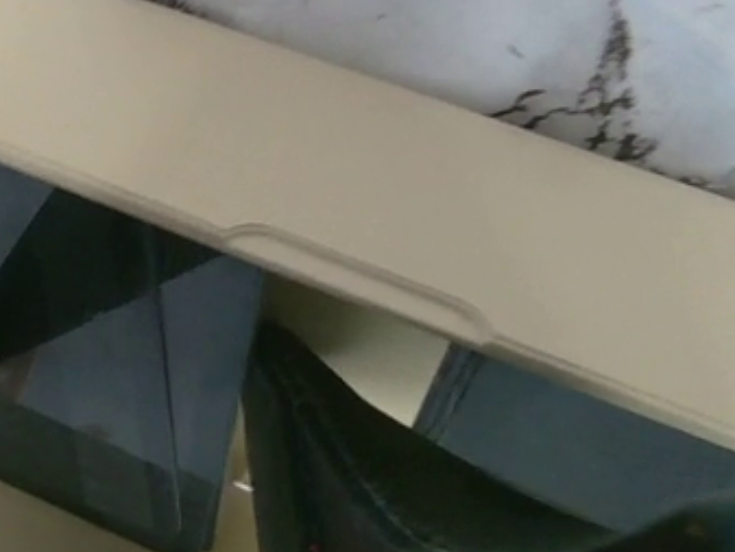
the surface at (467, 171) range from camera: 11 cm
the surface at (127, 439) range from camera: 15 cm
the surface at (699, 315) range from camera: 10 cm
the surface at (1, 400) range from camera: 15 cm
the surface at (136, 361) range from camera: 14 cm
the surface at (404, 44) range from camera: 12 cm
